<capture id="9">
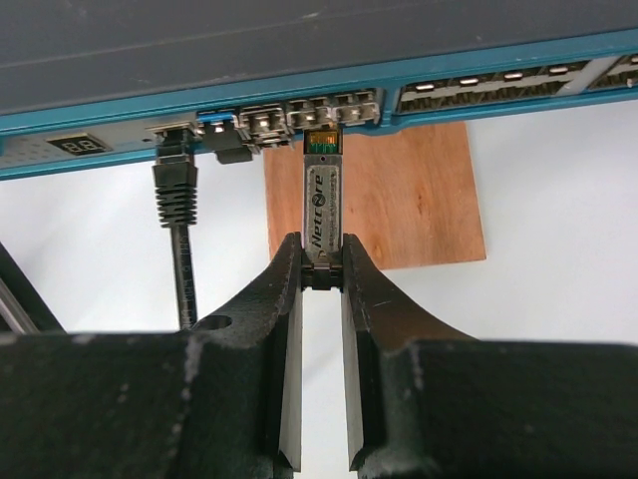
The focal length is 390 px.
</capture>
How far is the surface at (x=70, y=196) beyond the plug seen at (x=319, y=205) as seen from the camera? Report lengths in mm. 361 millimetres
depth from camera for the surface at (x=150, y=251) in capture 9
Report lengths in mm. 468 millimetres
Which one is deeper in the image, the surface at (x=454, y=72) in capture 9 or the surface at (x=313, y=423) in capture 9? the surface at (x=313, y=423) in capture 9
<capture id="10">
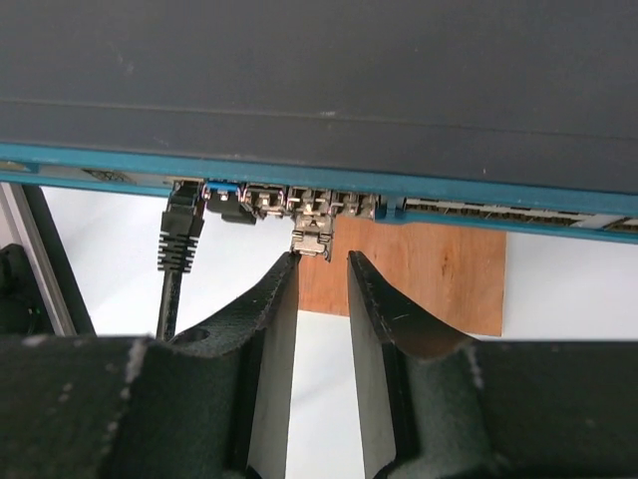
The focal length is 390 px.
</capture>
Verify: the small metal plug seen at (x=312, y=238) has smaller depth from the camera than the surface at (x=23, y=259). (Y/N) Y
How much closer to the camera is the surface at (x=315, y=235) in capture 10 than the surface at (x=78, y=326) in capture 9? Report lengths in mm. 322 millimetres
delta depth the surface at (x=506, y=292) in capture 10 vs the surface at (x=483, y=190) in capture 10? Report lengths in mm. 275 millimetres
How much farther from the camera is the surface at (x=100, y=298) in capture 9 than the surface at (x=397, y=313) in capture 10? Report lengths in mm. 376 millimetres
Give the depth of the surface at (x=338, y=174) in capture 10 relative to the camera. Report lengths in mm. 115 millimetres
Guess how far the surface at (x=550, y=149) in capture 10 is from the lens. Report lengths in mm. 106 millimetres
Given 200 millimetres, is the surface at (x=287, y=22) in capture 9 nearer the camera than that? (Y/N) Y
